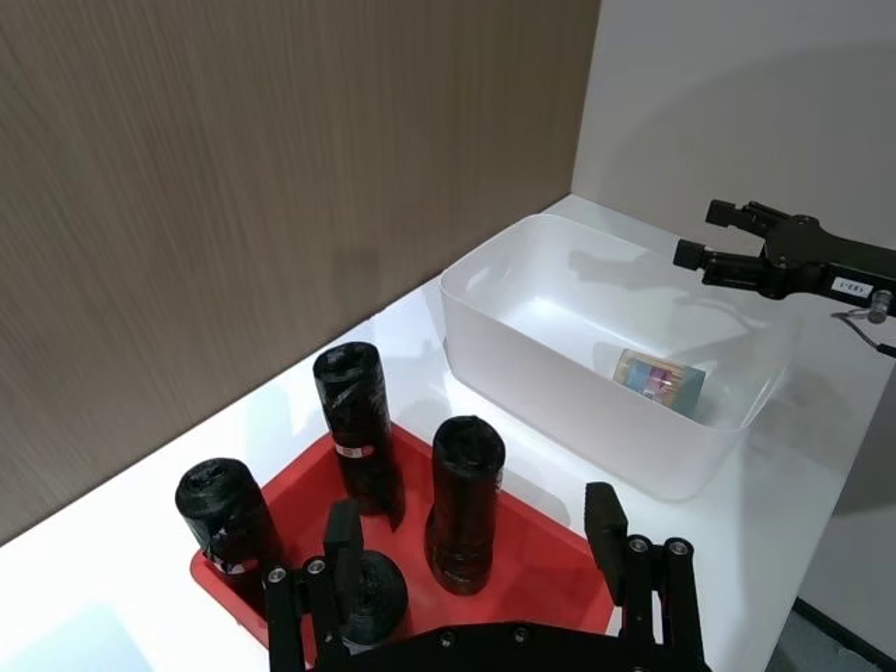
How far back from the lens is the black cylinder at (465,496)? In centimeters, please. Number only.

32.4

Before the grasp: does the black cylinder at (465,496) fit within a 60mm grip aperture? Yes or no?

yes

